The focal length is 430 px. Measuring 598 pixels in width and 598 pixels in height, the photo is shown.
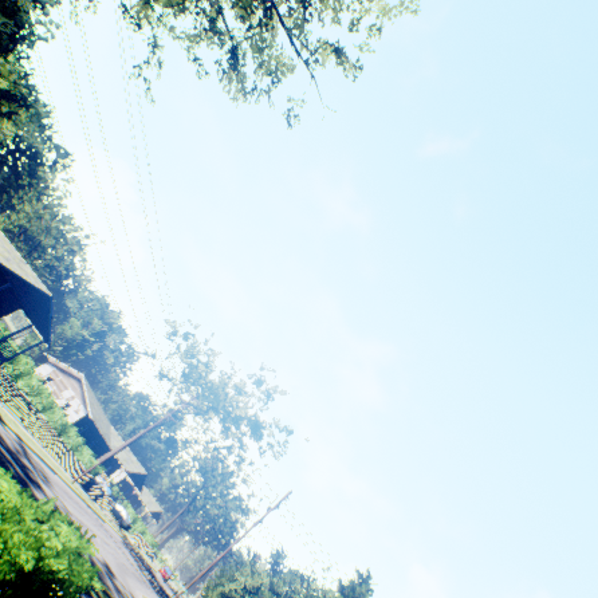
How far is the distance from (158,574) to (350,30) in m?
72.9

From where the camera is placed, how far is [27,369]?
42.7 m

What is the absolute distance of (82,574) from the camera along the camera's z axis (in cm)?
563

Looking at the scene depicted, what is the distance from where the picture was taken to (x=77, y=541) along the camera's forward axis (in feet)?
21.0

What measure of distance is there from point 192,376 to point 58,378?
19.7 m

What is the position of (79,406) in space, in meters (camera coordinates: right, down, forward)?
(-28.12, 14.08, 52.61)

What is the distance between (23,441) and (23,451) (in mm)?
2370

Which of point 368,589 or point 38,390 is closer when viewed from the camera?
point 38,390

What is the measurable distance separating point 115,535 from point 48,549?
133ft

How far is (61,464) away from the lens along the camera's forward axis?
1265 inches

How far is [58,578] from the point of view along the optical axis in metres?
5.22

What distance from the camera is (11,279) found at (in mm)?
32344

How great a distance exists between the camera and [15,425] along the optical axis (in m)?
22.9

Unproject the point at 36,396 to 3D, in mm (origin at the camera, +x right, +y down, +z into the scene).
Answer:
(-26333, 9946, 41152)

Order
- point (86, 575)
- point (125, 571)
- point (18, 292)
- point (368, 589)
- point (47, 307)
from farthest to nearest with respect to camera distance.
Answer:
point (368, 589)
point (47, 307)
point (18, 292)
point (125, 571)
point (86, 575)

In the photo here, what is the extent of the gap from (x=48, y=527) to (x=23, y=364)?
4527 cm

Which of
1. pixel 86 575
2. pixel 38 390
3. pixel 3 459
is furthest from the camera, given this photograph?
pixel 38 390

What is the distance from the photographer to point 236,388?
4385 cm

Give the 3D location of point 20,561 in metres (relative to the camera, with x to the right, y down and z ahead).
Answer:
(-2.83, 2.68, 3.99)

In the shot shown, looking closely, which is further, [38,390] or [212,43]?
[38,390]

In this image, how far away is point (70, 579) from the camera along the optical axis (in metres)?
5.29

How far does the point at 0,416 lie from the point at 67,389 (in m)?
37.5
